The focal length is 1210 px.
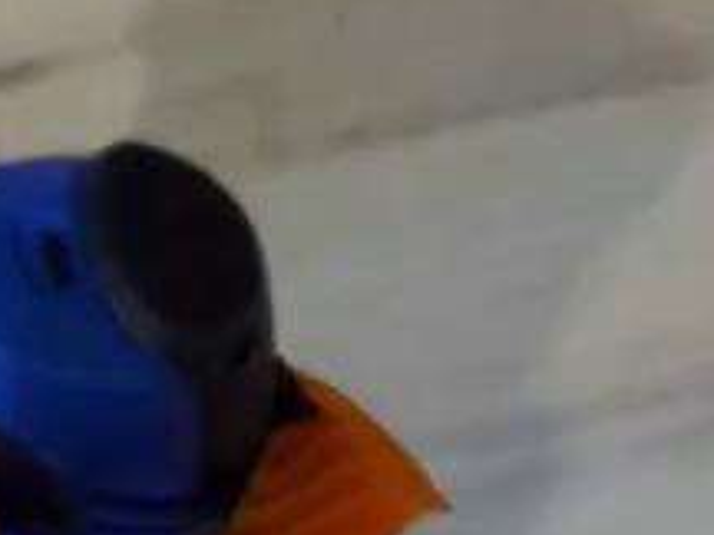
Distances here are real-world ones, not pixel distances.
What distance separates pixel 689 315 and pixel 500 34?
0.302 ft

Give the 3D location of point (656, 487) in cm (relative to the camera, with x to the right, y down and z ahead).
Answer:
(7.9, 6.1, 35.3)

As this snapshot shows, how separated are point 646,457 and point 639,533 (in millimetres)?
23

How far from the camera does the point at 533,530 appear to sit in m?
0.347

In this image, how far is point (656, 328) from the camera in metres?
0.341

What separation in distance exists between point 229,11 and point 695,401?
0.164m

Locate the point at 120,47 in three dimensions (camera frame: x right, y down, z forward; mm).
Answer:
(-56, -53, 287)

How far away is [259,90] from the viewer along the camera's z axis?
29.8 centimetres

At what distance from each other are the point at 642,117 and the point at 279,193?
9.2 centimetres

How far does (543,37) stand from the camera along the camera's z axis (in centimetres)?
31.3

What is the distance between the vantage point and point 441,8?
0.304m

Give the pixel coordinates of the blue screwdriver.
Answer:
(38,325)

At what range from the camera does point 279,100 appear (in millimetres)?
300

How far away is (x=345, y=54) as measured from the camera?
302mm

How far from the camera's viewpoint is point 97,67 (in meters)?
0.287
